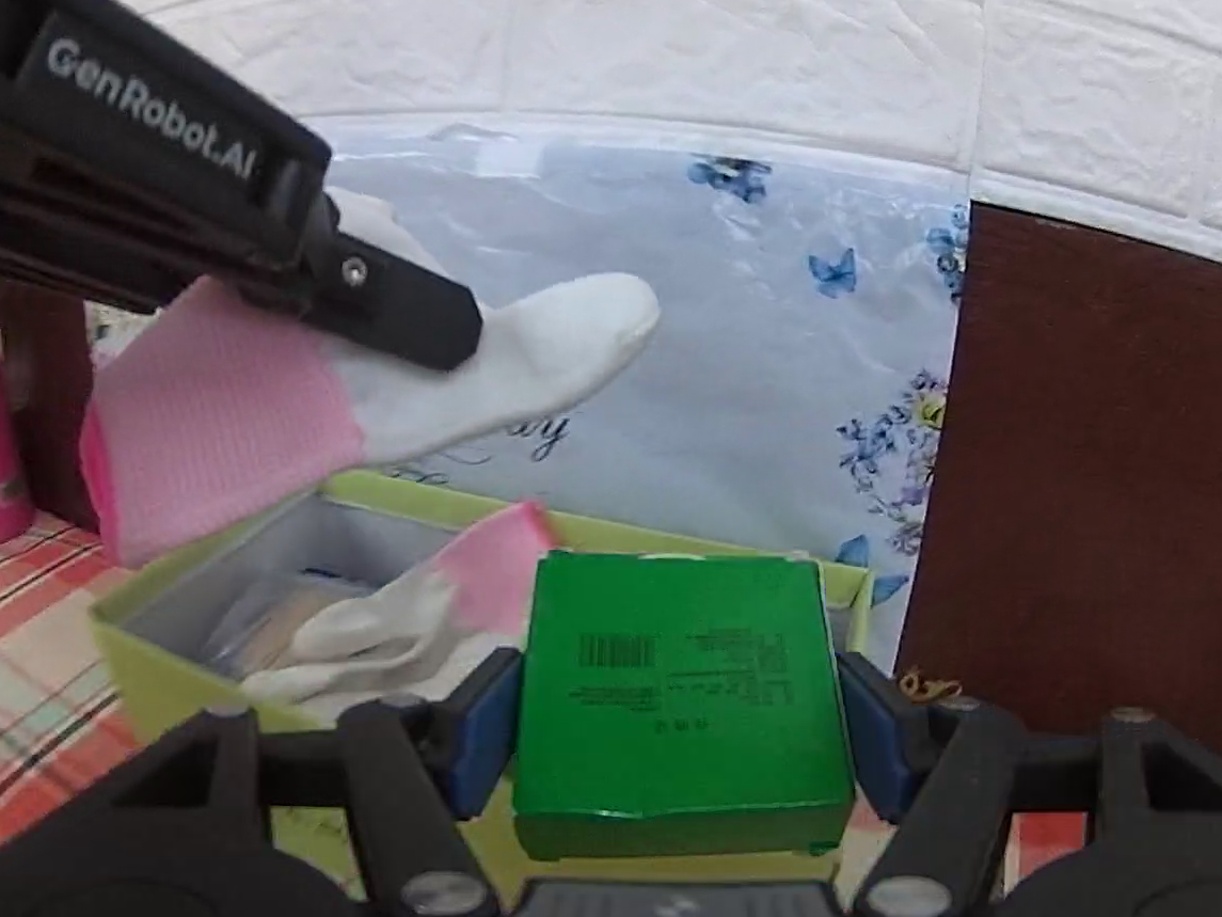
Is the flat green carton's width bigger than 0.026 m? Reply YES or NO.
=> YES
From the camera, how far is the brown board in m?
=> It's about 0.289 m away.
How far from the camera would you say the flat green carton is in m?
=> That's 0.126 m.
